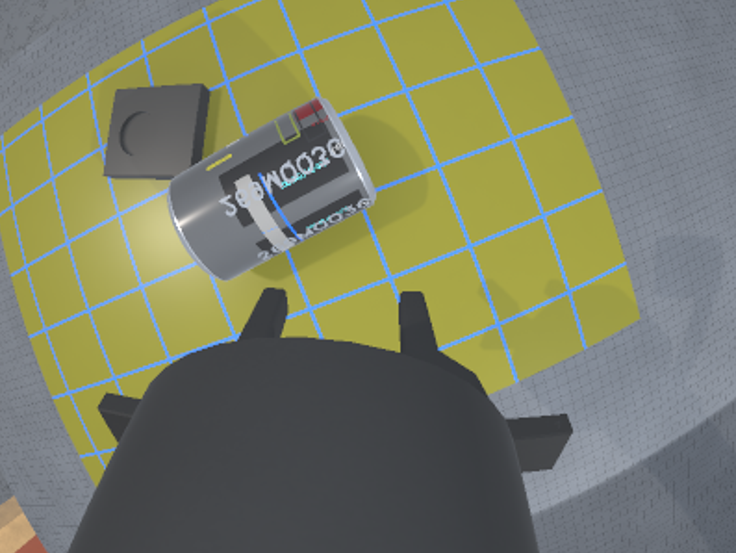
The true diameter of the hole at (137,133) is 3.4 centimetres.
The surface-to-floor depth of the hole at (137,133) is 0.5 centimetres.
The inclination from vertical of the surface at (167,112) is 90 deg.
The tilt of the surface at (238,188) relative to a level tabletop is 2 deg.
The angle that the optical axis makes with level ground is 85 deg.
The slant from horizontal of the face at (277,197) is 21 deg.
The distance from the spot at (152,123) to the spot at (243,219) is 13.4 centimetres.
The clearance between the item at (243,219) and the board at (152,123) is 0.8 centimetres.
